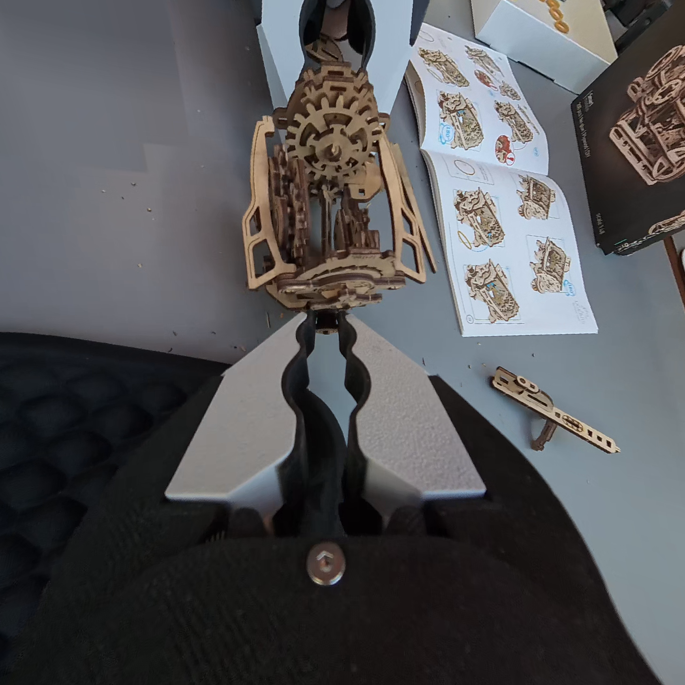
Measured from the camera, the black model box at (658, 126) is 274 millimetres away.
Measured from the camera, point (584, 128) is 340 millimetres away.
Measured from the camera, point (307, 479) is 138 millimetres away.
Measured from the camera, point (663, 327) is 308 millimetres away.
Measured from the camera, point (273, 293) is 135 millimetres away.
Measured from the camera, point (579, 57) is 341 millimetres away.
